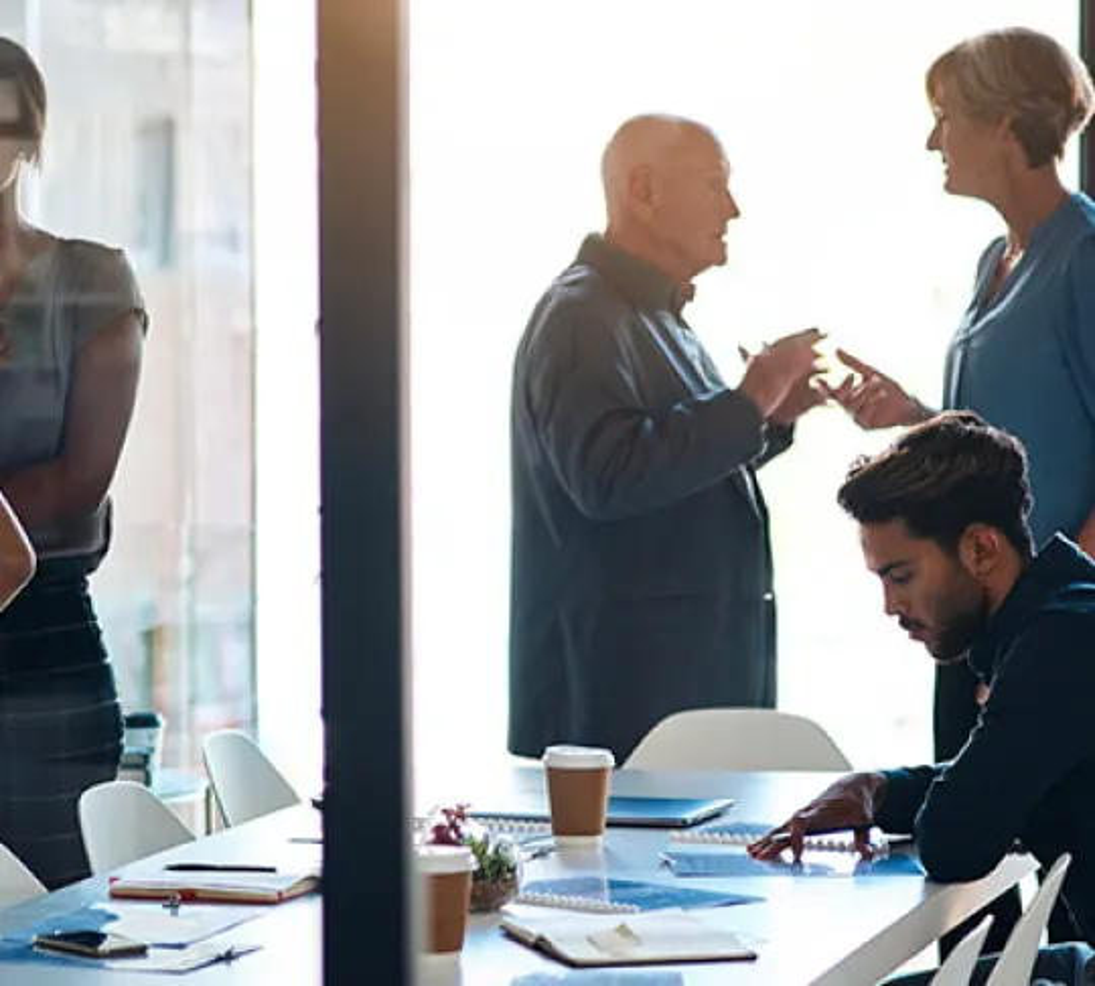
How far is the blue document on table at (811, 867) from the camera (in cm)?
394.7
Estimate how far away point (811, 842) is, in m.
4.221
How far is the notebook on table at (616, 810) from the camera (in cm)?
453.7
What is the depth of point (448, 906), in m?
3.127
